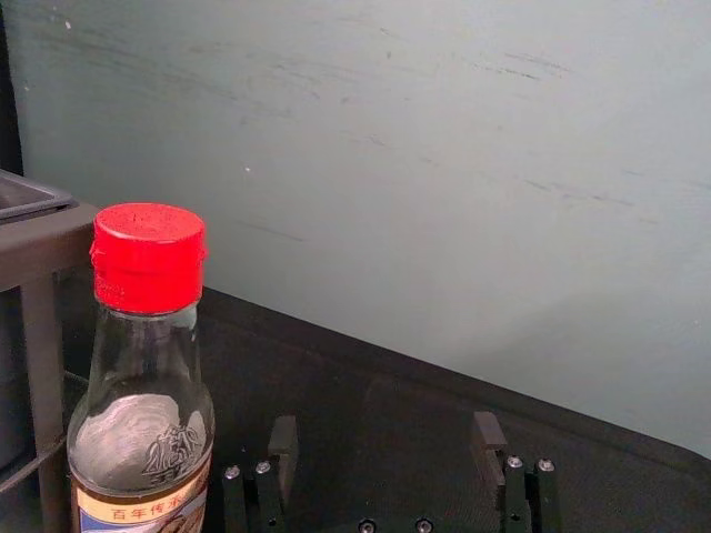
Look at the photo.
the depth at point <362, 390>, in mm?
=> About 341 mm from the camera.
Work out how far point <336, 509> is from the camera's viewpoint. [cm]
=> Depth: 24.9 cm.
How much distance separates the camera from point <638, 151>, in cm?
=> The depth is 55.6 cm.
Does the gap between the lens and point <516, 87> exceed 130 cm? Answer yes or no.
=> No
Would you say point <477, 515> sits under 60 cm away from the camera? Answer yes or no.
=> Yes
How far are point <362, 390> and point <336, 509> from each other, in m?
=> I get 0.103 m.
